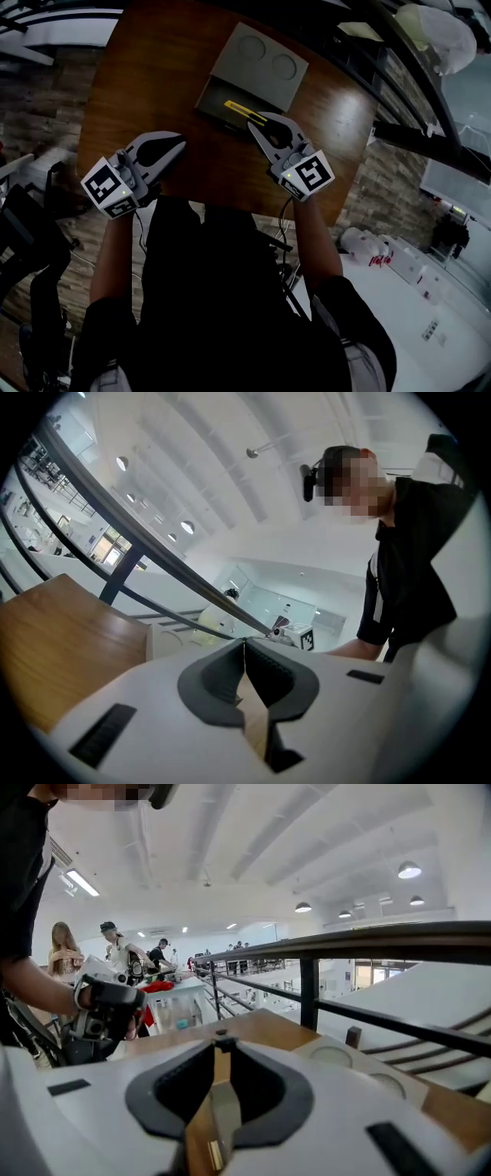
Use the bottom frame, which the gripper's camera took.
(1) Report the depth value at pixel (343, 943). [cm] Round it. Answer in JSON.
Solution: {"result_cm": 36}
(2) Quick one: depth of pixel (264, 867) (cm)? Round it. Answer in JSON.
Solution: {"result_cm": 357}
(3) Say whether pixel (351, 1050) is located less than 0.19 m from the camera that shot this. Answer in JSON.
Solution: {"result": false}
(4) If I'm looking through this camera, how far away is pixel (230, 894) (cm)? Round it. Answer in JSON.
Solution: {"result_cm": 410}
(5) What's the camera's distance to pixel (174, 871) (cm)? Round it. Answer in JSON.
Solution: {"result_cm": 281}
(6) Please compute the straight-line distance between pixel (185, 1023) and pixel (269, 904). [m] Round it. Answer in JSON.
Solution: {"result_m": 4.66}
